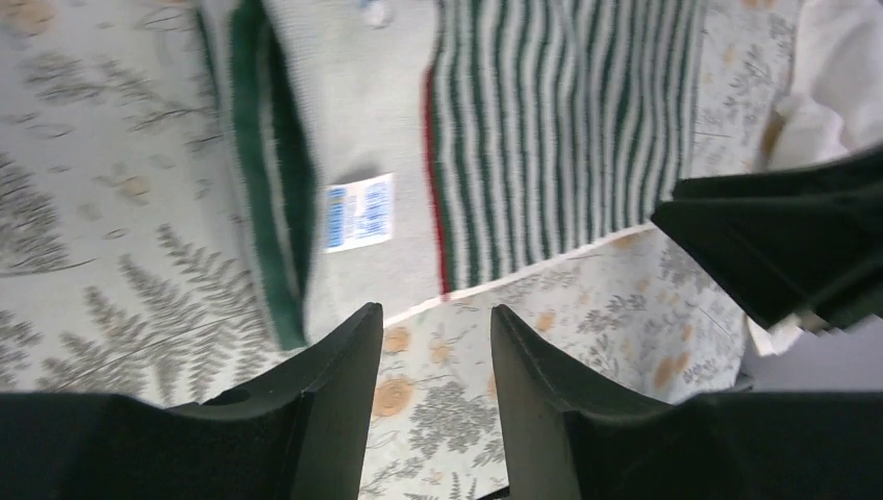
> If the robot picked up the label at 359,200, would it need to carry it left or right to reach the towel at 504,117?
Right
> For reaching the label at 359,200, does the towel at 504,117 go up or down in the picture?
Down
